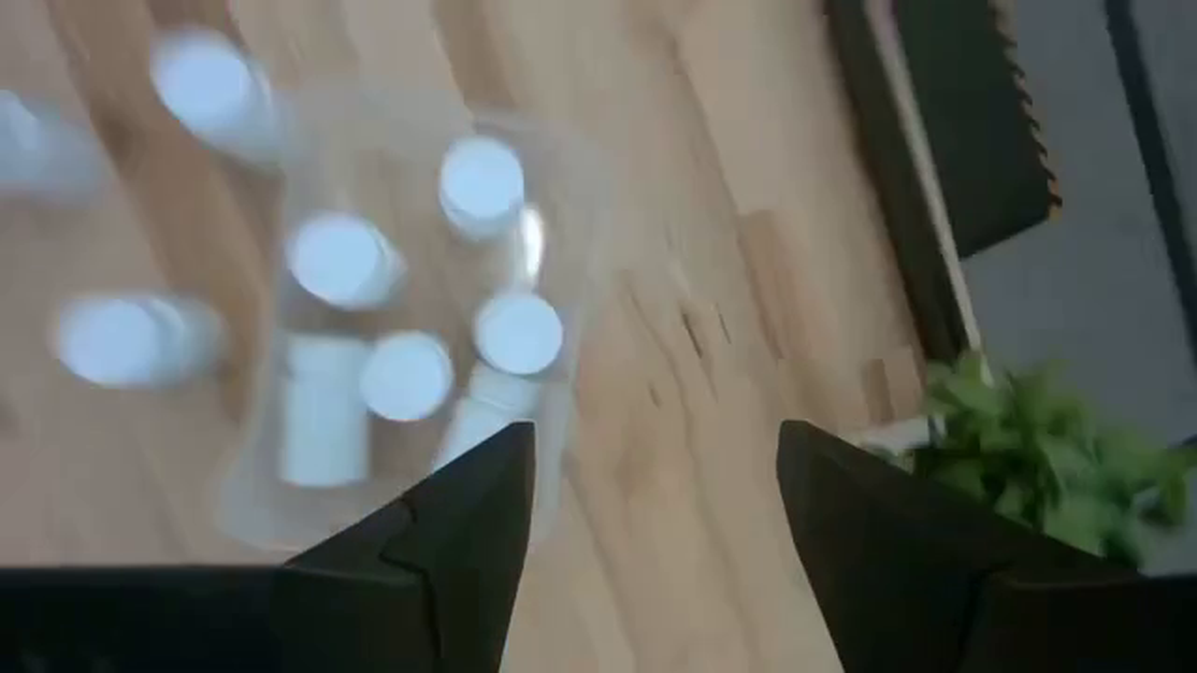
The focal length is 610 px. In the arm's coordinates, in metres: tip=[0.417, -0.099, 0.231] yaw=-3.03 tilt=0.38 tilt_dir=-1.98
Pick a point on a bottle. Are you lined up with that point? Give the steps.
Bottle: at (139, 339)
Going straight down, the gripper lands at: (554, 369)
Error right in the image ≈ -0.168 m
Error up in the image ≈ 0.015 m
Image right, in the arm's axes = (cos(yaw), sin(yaw)) = (cos(-3.03), sin(-3.03)) = (-0.994, -0.111)
Image up, in the arm's axes = (-sin(yaw), cos(yaw)) = (0.111, -0.994)
Move = error right · image right + error up · image up = -0.168 · (-0.994, -0.111) + 0.015 · (0.111, -0.994) = (0.169, 0.004) m
New position = tip + move = (0.417, -0.099) + (0.169, 0.004) = (0.586, -0.095) m
Length of the move = √(0.169² + 0.004²) = 0.169 m
Lined up (within 0.02 m)? 0.169 ≥ 0.02, so no
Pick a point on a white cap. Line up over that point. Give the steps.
White cap: at (408, 365)
Going straight down, the gripper lands at: (554, 369)
Error right in the image ≈ -0.063 m
Error up in the image ≈ 0.003 m
Image right, in the arm's axes = (cos(yaw), sin(yaw)) = (cos(-3.03), sin(-3.03)) = (-0.994, -0.111)
Image up, in the arm's axes = (-sin(yaw), cos(yaw)) = (0.111, -0.994)
Move = error right · image right + error up · image up = -0.063 · (-0.994, -0.111) + 0.003 · (0.111, -0.994) = (0.063, 0.004) m
New position = tip + move = (0.417, -0.099) + (0.063, 0.004) = (0.480, -0.095) m
Length of the move = √(0.063² + 0.004²) = 0.063 m
Lined up already (within 0.02 m)? 0.063 ≥ 0.02, so no
